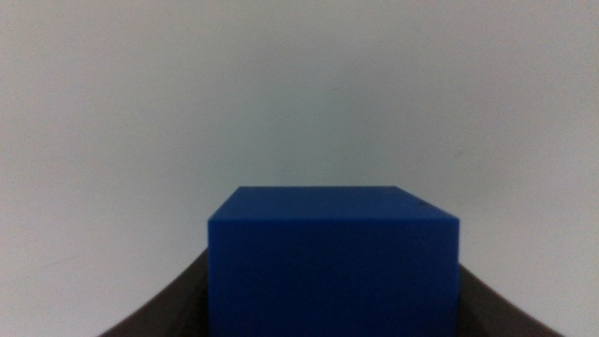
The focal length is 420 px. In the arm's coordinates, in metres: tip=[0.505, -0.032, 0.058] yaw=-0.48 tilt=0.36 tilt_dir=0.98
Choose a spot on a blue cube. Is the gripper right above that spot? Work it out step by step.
Blue cube: at (333, 256)
Going straight down, the gripper lands at: (319, 284)
Gap right in the picture ≈ 0.001 m
Gap up in the picture ≈ 0.014 m
Picture right, in the arm's axes = (cos(yaw), sin(yaw)) = (cos(-0.48), sin(-0.48)) = (0.887, -0.462)
Picture up, in the arm's axes = (-sin(yaw), cos(yaw)) = (0.462, 0.887)
Move = gap right × picture right + gap up × picture up = 0.001 × (0.887, -0.462) + 0.014 × (0.462, 0.887) = (0.007, 0.012) m
New position = tip + move = (0.505, -0.032) + (0.007, 0.012) = (0.512, -0.020) m
Length of the move = √(0.007² + 0.012²) = 0.014 m
Lined up (within 0.02 m)? 0.014 < 0.02, so yes
